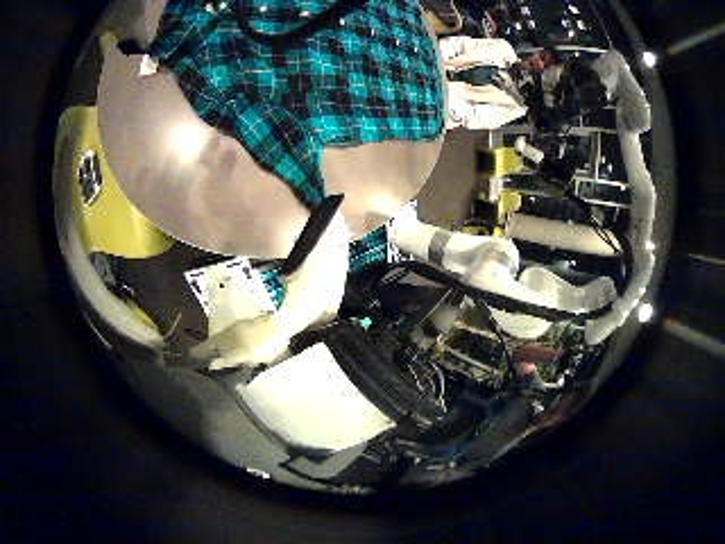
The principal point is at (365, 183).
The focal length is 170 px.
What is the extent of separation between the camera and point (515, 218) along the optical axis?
280.1cm

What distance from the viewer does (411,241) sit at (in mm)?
428

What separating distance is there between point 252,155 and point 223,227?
0.11 m

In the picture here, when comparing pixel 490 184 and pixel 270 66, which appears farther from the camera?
pixel 490 184

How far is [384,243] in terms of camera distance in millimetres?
464

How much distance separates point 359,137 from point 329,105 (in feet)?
0.24

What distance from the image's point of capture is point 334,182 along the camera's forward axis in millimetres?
291

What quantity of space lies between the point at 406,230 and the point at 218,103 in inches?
18.73

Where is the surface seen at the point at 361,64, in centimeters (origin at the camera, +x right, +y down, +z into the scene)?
(-0.7, -22.8, 28.8)

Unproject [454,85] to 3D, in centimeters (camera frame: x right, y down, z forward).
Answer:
(45.1, -50.0, 73.1)

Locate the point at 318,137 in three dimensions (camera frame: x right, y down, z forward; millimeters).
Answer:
(-69, -68, 242)

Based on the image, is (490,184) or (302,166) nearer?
(302,166)

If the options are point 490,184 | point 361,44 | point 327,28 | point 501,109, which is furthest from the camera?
point 490,184

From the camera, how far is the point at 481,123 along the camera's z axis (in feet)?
2.51

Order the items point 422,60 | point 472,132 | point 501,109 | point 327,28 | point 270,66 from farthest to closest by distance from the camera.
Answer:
point 472,132
point 501,109
point 422,60
point 327,28
point 270,66

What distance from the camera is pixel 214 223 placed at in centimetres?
18.0

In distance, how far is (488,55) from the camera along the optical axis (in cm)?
61.3

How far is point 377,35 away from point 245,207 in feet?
1.36

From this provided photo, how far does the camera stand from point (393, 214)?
15.11 inches

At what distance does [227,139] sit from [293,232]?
0.548 feet

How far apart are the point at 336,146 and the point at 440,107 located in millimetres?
376

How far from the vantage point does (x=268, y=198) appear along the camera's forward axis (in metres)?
0.23

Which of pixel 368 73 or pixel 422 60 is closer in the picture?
pixel 368 73
